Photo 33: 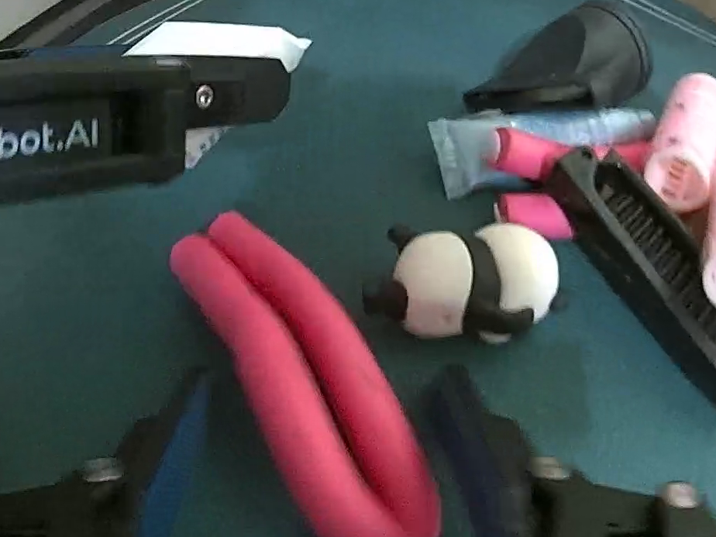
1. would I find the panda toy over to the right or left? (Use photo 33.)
right
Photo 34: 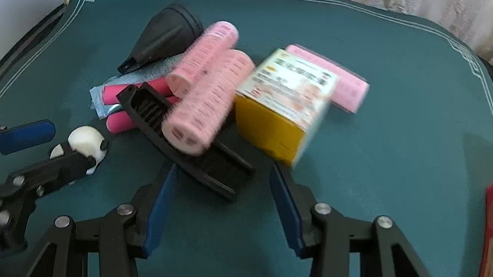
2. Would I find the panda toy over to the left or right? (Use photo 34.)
left
